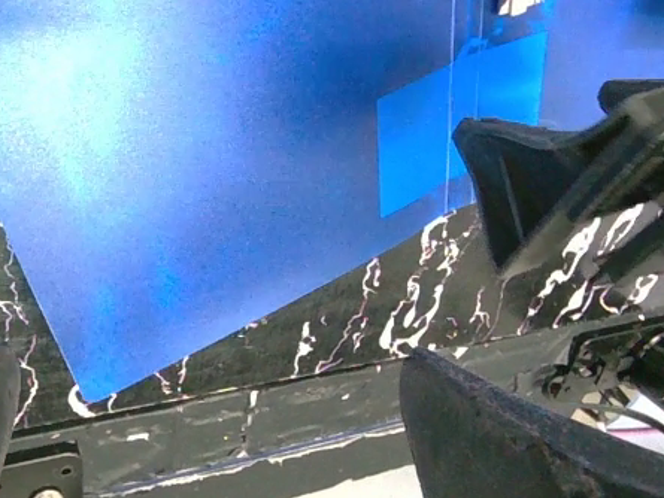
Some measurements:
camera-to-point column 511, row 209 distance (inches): 11
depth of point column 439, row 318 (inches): 18
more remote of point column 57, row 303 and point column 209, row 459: point column 209, row 459
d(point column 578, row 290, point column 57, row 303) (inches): 16
